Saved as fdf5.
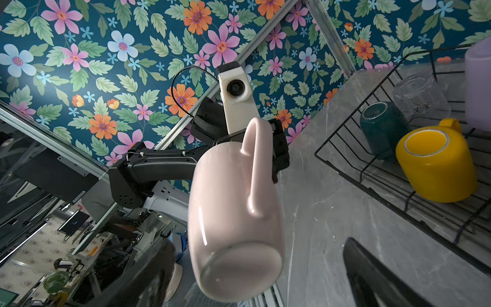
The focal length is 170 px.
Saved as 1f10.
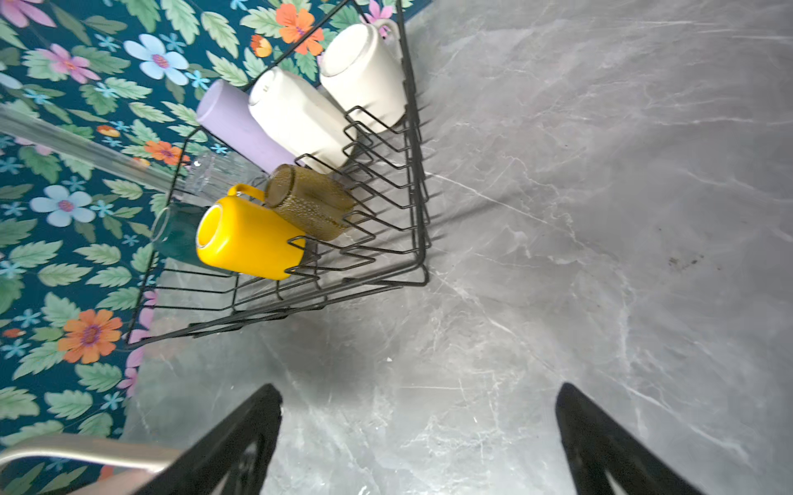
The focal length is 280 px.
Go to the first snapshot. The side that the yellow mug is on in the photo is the right.
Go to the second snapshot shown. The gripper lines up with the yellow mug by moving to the left.
